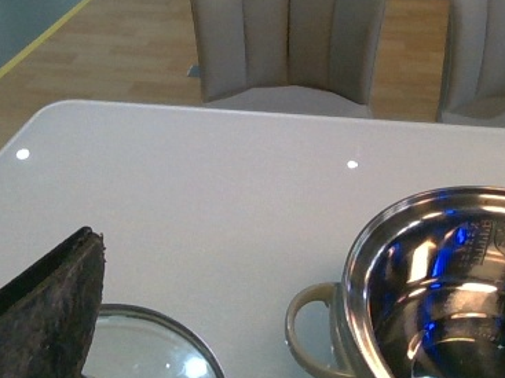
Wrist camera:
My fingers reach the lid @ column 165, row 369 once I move 4 inches left, 13 inches down and 9 inches forward.
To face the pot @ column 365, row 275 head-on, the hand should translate 2 inches right and 8 inches down.
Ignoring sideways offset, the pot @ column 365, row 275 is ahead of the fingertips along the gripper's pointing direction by 8 inches.
